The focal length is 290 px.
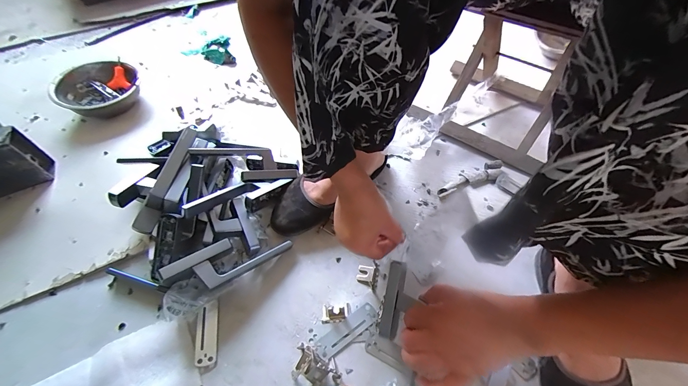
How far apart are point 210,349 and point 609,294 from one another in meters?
0.452

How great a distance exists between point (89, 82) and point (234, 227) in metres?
0.602

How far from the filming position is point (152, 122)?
0.734m

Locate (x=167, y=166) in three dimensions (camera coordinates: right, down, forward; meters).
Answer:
(-0.280, -0.042, 0.466)

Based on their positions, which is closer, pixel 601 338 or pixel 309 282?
pixel 601 338

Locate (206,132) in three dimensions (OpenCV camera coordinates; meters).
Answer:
(-0.267, -0.118, 0.572)

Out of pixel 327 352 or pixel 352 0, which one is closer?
pixel 352 0

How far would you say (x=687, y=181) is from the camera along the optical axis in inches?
6.33

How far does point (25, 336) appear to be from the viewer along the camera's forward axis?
416mm

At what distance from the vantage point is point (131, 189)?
48.9 cm

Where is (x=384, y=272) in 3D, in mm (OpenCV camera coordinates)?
(64, 125, 458)

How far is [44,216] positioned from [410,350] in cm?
66.7

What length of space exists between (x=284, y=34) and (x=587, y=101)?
0.286m

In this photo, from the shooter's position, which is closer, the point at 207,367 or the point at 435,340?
the point at 435,340

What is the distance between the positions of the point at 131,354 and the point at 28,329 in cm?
17.9

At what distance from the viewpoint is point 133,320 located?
1.410 feet

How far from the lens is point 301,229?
1.613ft

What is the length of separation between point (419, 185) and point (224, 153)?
0.366 m

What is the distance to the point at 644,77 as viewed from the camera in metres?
0.131

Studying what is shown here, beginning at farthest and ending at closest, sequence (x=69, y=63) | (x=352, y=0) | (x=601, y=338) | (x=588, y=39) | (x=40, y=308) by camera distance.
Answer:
(x=69, y=63) → (x=40, y=308) → (x=601, y=338) → (x=352, y=0) → (x=588, y=39)

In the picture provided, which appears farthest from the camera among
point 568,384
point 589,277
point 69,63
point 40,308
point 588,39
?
point 69,63

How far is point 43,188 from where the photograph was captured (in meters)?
0.589

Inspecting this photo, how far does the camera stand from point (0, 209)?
21.98 inches
